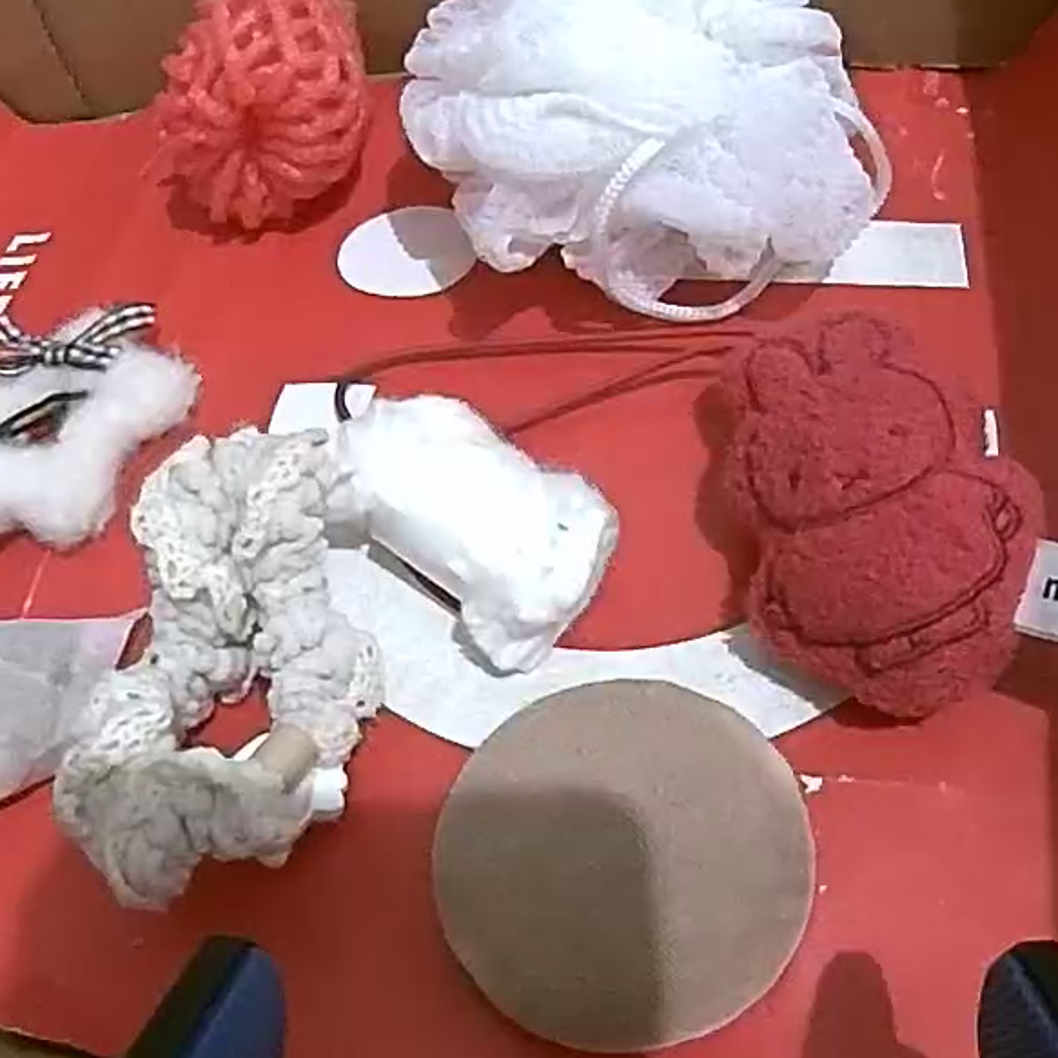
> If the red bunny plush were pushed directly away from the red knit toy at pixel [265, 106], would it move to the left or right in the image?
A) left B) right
B
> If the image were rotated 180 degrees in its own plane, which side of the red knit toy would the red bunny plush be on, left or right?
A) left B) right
A
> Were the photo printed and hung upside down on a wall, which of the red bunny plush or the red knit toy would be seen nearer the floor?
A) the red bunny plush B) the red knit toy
B
